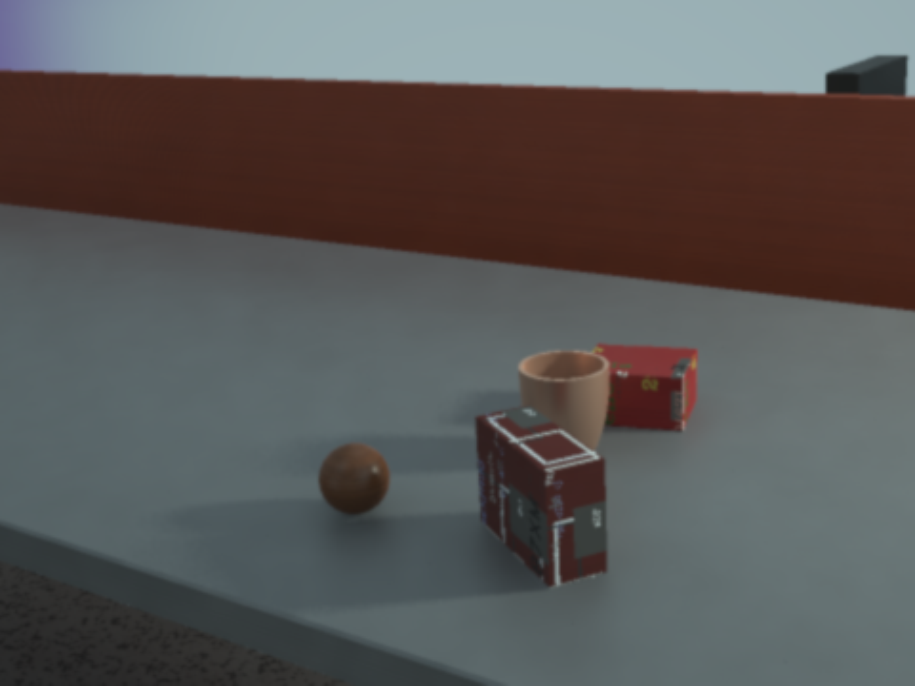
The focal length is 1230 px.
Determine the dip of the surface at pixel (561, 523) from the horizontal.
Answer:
Approximately 90°.
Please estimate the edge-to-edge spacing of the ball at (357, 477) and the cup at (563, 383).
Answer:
Approximately 10.2 centimetres.
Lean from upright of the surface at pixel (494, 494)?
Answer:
Approximately 0°.
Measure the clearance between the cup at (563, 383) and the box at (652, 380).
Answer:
Approximately 2.0 centimetres.
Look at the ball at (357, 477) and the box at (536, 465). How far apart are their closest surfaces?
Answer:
Approximately 5.8 centimetres.
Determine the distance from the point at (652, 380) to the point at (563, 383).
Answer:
Approximately 9.1 centimetres.
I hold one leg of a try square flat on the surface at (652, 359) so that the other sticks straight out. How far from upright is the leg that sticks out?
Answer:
Approximately 0°.
